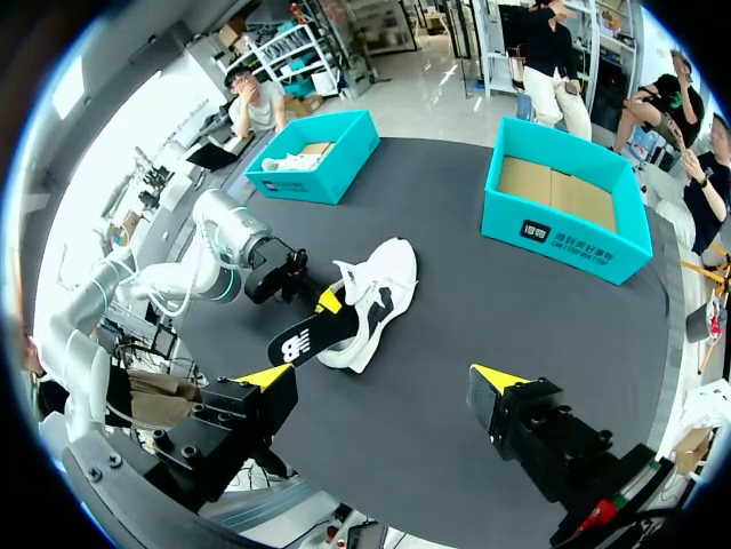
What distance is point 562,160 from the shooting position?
44.7 cm

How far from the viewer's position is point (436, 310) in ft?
1.50

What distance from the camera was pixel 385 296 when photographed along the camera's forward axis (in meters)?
0.44

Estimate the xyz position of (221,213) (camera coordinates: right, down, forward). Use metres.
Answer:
(-0.342, -0.143, 0.407)

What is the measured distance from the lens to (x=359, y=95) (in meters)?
2.62

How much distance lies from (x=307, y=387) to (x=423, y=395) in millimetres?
247

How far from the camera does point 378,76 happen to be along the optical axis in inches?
111.50

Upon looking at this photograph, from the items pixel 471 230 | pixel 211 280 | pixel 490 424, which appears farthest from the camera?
pixel 471 230

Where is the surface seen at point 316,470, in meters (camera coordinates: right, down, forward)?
(-0.144, 0.408, 0.385)

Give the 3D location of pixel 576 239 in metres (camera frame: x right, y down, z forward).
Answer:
(0.356, -0.077, 0.334)

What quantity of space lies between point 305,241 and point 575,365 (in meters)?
0.71

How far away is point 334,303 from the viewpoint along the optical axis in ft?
1.25

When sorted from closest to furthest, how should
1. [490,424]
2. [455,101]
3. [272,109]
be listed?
[490,424]
[272,109]
[455,101]

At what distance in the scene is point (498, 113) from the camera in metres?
1.78

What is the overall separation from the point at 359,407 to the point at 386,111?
282.7 centimetres

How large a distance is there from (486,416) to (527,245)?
1.477ft

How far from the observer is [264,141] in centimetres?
118.0

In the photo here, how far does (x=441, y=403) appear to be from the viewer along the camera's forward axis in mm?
386

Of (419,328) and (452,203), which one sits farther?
(452,203)

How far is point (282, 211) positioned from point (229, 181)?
74.0cm

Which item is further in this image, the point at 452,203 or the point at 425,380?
the point at 452,203

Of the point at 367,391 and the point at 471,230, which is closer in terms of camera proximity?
the point at 367,391

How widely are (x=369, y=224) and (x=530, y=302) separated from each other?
411 mm
